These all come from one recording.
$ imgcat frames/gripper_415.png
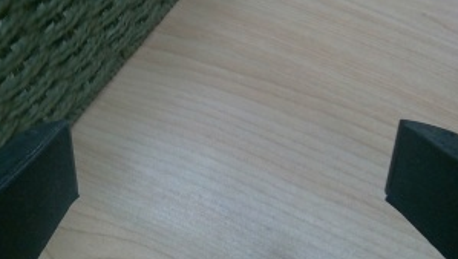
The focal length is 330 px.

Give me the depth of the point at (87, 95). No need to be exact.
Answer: 17 cm
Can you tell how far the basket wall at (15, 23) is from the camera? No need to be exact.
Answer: 11 cm
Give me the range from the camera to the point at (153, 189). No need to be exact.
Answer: 16 cm
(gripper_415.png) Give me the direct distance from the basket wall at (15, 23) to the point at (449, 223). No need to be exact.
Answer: 14 cm
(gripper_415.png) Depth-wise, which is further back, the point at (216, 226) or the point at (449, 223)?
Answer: the point at (216, 226)
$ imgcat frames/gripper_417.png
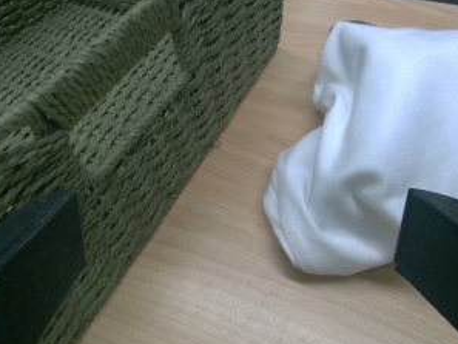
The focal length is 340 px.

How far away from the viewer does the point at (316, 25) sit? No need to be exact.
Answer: 34 cm
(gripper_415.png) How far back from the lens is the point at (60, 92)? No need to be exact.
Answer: 15 cm
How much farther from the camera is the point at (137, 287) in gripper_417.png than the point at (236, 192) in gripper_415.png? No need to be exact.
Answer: 3 cm
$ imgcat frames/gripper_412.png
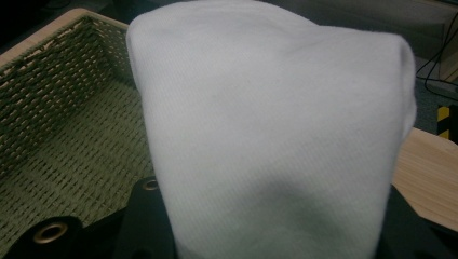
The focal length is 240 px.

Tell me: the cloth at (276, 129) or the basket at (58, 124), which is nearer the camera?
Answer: the cloth
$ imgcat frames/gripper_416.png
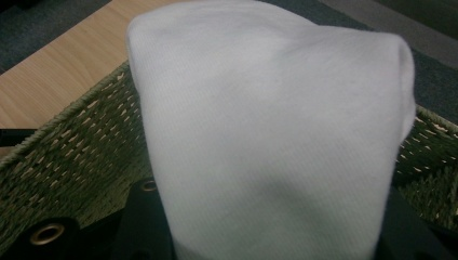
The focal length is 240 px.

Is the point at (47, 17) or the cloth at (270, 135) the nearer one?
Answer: the cloth at (270, 135)
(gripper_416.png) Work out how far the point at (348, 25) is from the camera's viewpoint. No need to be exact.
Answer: 122 cm
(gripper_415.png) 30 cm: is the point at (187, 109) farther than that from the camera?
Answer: no
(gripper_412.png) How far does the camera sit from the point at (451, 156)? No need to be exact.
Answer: 35 cm
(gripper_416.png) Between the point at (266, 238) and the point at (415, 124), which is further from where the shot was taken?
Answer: the point at (415, 124)
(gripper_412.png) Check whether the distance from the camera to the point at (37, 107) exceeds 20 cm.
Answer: yes
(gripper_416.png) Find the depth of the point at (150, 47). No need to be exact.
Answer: 7 cm
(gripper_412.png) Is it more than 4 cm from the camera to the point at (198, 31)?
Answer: yes
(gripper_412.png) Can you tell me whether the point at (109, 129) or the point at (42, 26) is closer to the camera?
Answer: the point at (109, 129)
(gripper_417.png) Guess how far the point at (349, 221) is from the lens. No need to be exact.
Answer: 17 cm
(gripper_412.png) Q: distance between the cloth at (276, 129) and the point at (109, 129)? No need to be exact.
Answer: 36 cm
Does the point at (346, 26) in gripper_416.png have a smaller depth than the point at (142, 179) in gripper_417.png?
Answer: no
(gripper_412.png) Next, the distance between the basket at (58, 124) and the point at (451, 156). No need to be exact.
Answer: 59 cm
